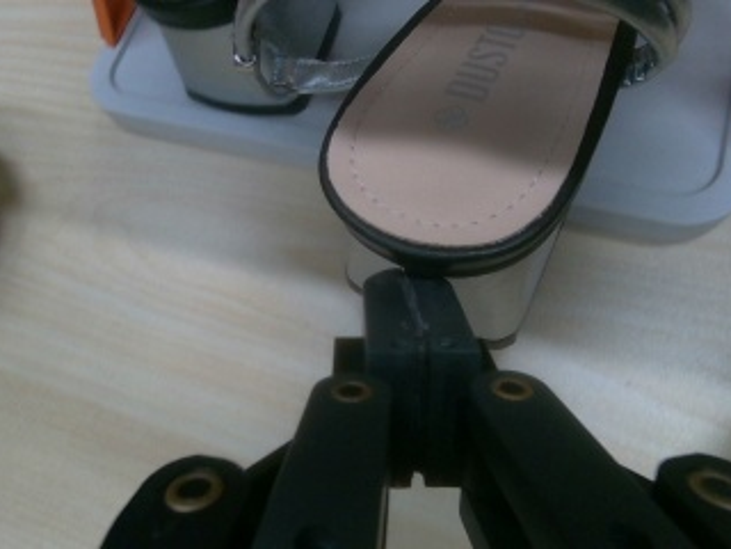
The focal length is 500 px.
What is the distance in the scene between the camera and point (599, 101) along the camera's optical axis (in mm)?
101

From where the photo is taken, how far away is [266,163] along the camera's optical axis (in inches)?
7.34

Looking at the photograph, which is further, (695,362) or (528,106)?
(695,362)

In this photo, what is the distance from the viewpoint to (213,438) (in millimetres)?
158

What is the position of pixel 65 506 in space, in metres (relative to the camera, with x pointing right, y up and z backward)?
(-0.098, -0.076, -0.159)

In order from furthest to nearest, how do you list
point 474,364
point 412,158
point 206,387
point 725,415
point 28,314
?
point 28,314 → point 206,387 → point 725,415 → point 412,158 → point 474,364

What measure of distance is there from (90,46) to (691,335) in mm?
263

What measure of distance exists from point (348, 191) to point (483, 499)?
0.057 metres

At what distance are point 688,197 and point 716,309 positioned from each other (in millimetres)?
34

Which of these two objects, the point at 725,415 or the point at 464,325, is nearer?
the point at 464,325

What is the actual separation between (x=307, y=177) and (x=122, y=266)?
0.077 m

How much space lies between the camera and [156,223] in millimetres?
187

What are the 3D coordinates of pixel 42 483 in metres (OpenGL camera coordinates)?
(-0.108, -0.070, -0.163)

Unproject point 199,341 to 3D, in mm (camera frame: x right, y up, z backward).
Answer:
(-57, -23, -169)

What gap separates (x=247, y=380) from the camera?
0.532 ft

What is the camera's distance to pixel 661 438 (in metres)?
0.138

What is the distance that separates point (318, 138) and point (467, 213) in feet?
0.319

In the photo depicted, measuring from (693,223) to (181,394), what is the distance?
0.544 ft

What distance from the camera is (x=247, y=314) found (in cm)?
16.9

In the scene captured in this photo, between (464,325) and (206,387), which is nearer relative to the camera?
(464,325)

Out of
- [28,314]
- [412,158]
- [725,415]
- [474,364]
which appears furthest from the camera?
[28,314]

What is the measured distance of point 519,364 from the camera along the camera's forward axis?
15.0cm

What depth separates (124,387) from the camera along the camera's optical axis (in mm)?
168
